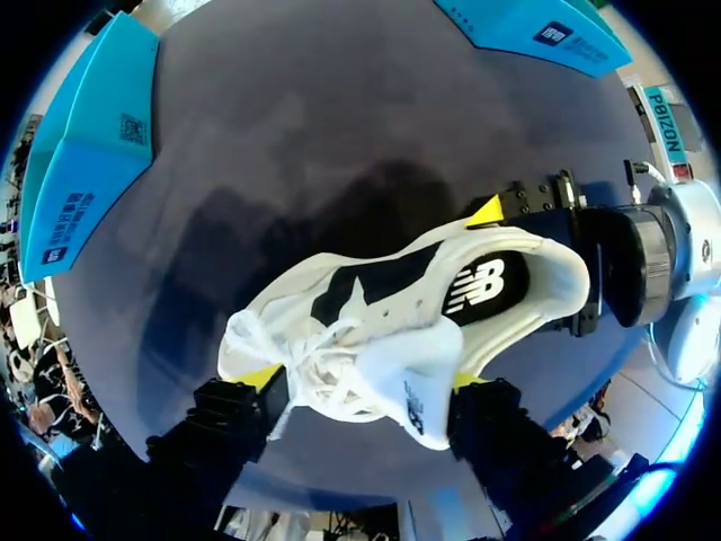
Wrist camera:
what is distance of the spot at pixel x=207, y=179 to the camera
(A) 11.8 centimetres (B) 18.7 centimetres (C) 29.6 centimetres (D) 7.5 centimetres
B
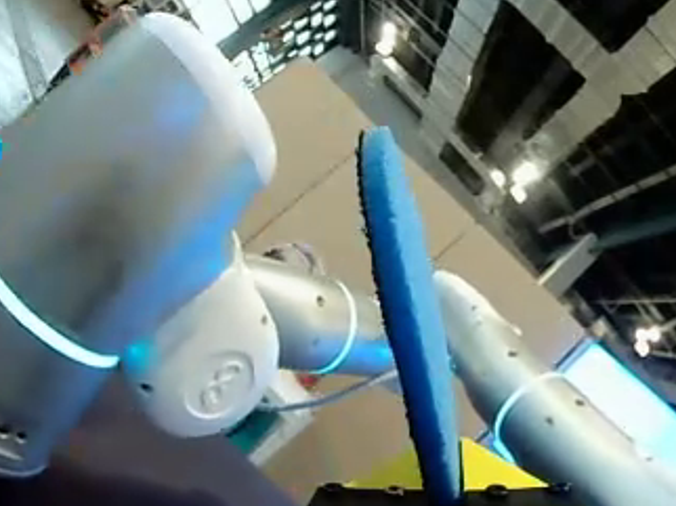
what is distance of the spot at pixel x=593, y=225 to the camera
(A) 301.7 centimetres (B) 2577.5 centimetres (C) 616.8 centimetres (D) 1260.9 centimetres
C
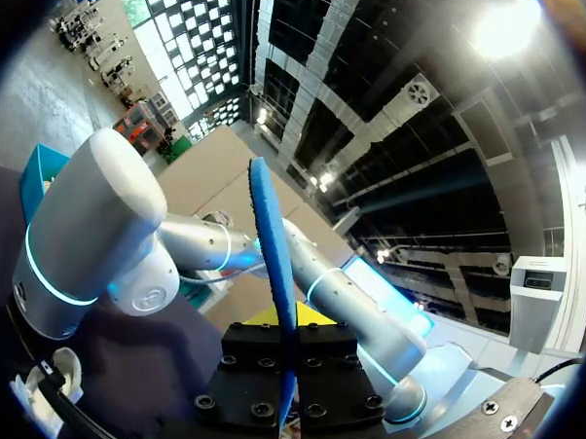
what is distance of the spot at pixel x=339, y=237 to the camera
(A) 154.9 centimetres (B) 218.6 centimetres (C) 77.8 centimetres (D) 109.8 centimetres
B
